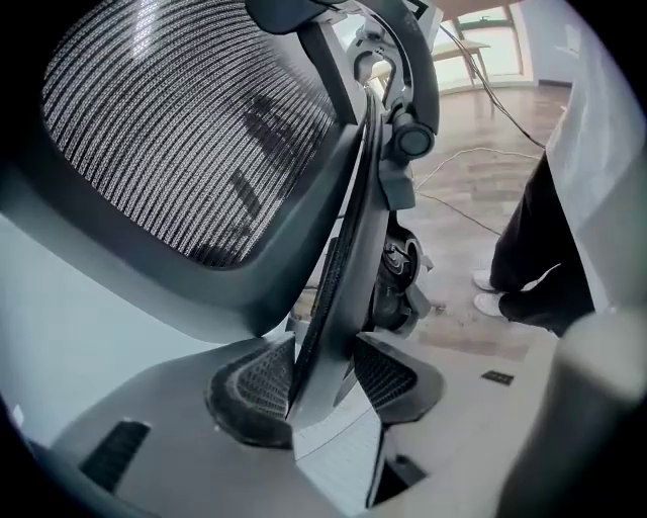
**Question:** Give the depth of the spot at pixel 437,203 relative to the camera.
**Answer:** 102.1 cm.

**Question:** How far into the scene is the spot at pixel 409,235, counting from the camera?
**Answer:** 34.7 cm.

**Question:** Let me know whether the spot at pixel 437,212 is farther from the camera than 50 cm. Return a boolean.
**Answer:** True

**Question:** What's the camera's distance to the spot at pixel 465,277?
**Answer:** 76.0 cm.

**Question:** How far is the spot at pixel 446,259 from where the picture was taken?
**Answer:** 87.1 cm.

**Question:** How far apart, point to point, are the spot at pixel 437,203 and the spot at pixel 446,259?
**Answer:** 47.6 cm.

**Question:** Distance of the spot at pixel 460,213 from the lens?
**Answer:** 87.5 cm.

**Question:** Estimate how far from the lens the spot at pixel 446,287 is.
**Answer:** 81.9 cm.

